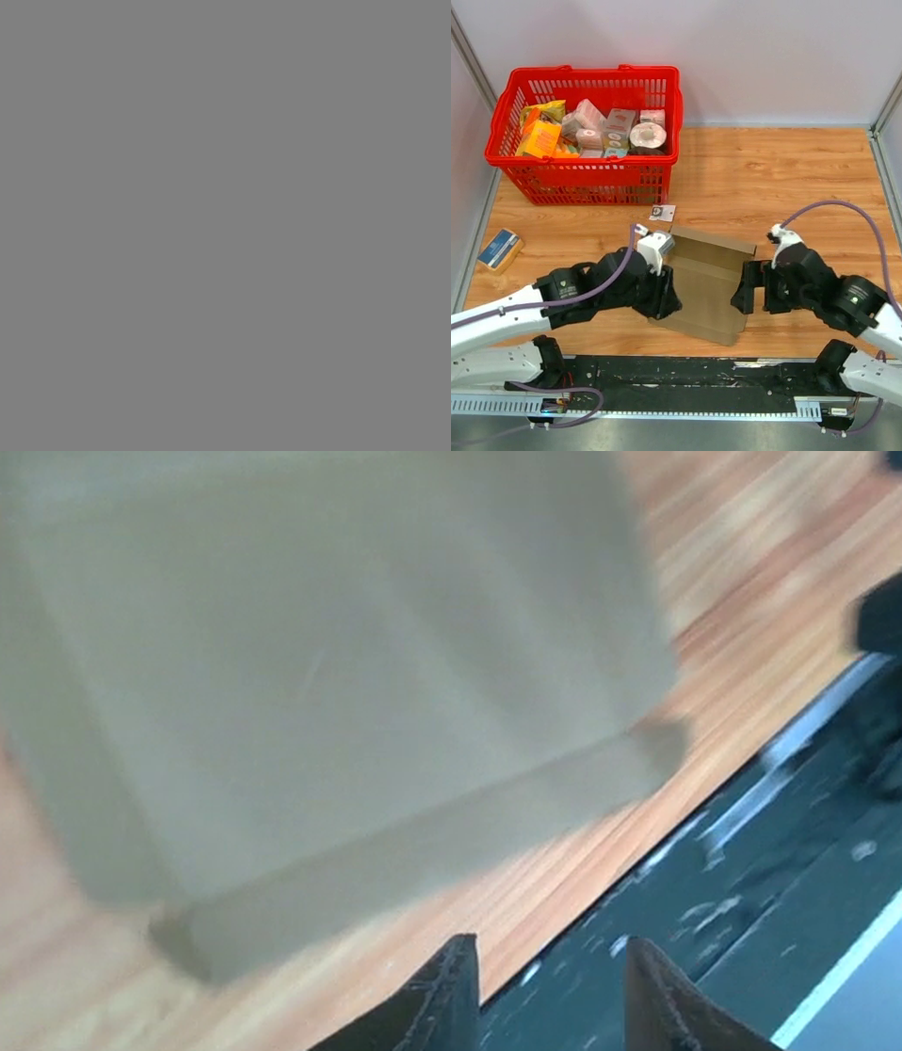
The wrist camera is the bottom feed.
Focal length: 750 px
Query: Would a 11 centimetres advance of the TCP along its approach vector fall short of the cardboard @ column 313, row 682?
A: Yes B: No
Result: A
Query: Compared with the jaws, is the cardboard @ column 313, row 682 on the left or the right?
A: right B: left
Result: B
